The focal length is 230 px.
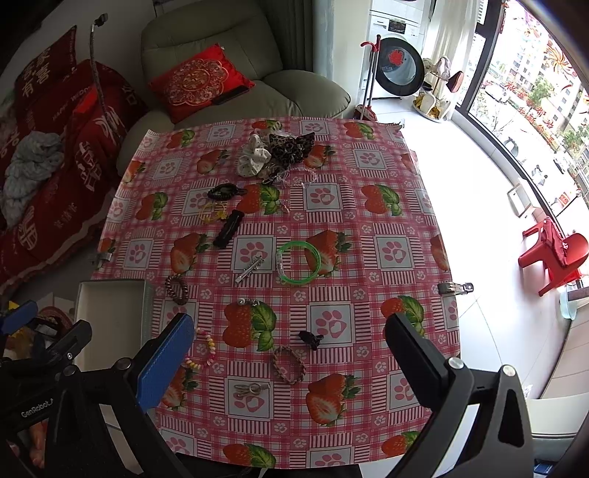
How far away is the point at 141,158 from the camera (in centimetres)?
52.0

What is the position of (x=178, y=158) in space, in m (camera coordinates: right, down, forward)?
(-0.293, -0.247, 0.517)

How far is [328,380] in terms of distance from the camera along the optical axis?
0.978 ft

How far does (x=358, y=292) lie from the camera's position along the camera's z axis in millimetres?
355

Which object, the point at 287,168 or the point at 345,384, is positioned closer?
the point at 345,384

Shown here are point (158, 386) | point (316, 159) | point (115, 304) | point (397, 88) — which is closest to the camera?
point (158, 386)

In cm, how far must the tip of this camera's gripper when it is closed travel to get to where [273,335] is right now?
22.4

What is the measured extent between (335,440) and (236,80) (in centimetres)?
127.0

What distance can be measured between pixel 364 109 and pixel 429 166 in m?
0.596

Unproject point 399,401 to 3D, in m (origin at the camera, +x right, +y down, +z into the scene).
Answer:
(0.177, 0.241, 0.272)

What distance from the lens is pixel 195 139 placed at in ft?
1.788

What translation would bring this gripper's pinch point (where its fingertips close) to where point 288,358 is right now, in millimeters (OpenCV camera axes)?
(-1, 126, 187)

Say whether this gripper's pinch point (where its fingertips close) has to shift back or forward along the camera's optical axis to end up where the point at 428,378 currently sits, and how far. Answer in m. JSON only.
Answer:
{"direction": "back", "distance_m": 0.066}

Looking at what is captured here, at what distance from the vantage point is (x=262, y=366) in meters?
0.311

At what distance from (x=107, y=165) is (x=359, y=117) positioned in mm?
1466

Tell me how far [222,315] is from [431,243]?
412 millimetres

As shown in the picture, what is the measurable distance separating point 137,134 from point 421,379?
42.29 inches

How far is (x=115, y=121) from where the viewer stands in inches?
30.47

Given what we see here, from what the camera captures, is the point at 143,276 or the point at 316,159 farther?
the point at 316,159

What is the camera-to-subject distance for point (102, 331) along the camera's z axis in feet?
1.055

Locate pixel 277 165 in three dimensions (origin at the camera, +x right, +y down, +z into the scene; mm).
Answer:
(-24, -186, 470)

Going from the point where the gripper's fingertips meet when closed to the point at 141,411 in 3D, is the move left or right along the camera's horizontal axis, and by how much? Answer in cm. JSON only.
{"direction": "left", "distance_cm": 4.6}

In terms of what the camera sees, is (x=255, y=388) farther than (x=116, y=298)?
No

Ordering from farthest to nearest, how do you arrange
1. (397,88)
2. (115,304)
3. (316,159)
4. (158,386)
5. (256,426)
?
(397,88), (316,159), (115,304), (256,426), (158,386)

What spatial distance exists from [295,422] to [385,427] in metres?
0.147

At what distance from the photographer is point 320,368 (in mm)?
307

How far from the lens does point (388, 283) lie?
35.9 cm
